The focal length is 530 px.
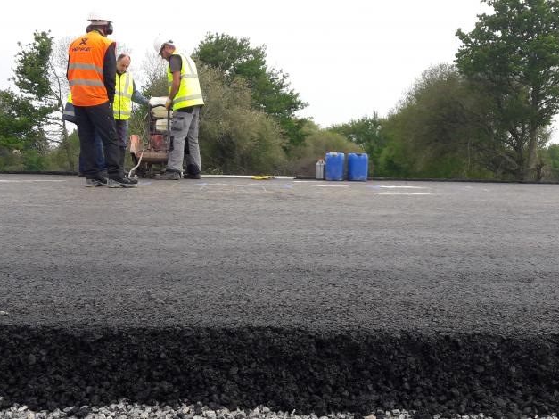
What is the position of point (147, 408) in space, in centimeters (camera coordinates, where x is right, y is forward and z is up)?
(-30, 121, -46)

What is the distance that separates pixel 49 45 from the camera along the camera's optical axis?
119 feet

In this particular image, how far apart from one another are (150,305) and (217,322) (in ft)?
0.95

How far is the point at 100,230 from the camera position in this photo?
3198 mm

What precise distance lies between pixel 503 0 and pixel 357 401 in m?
38.2

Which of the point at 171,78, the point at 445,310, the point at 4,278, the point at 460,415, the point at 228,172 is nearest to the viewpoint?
the point at 460,415

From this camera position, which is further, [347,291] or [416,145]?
[416,145]

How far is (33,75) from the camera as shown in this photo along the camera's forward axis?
116 ft

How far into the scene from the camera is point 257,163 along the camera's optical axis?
34.4 metres

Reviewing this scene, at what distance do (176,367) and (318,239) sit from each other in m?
1.80

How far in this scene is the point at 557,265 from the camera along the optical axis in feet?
8.18

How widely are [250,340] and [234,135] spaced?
101ft

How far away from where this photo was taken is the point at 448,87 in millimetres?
35876

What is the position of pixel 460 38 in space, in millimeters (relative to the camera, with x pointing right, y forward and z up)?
(11801, 34728, 11144)

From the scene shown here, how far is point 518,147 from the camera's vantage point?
34.7 meters

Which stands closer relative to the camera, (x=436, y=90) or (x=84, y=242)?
(x=84, y=242)

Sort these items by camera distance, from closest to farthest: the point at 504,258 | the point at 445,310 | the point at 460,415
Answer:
the point at 460,415 → the point at 445,310 → the point at 504,258

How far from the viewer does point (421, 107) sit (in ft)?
119

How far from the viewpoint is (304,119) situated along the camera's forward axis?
49248mm

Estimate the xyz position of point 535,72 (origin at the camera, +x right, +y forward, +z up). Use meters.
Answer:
(15.17, 31.66, 8.12)

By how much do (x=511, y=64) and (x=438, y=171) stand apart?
878cm

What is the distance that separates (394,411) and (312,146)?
164 ft

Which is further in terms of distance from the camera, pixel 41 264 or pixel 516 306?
pixel 41 264
